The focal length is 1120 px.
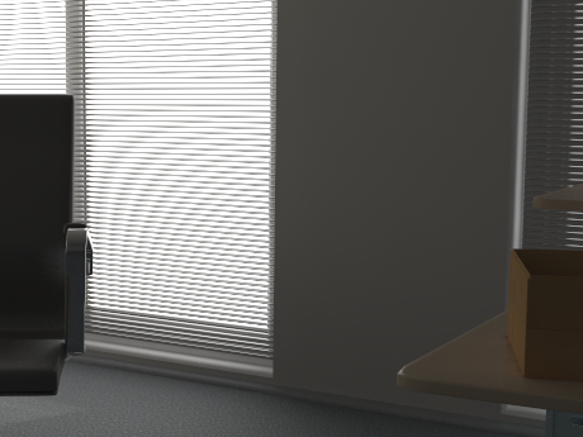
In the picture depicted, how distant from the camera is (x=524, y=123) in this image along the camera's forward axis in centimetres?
363

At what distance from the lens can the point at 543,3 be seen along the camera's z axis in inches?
138

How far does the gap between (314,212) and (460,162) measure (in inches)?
20.8

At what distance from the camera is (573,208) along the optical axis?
5.73 ft

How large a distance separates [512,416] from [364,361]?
51 centimetres

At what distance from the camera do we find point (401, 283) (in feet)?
12.2

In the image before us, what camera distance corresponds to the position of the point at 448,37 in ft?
11.7

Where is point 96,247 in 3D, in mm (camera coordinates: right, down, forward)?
(-760, 114, 4347)

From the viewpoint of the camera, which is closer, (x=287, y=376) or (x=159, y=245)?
(x=287, y=376)

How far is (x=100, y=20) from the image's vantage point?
4228mm

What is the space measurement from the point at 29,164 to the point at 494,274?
163 centimetres

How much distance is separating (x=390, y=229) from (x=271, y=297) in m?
0.55

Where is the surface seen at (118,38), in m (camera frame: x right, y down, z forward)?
(-0.67, -0.70, 4.35)

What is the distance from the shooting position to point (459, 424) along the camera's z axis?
3.64 m

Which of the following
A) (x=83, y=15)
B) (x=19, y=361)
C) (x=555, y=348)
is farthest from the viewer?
(x=83, y=15)

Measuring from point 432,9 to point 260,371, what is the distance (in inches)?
55.1

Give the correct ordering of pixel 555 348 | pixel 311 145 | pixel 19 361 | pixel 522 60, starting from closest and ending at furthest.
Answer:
pixel 555 348 → pixel 19 361 → pixel 522 60 → pixel 311 145

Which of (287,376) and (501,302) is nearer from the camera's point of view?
(501,302)

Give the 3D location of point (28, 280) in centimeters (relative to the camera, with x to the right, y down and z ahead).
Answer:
(-60, 14, 253)

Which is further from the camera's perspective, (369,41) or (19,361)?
(369,41)

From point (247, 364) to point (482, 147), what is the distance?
4.00ft

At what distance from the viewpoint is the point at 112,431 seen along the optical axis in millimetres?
3459

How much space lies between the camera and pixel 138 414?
365cm
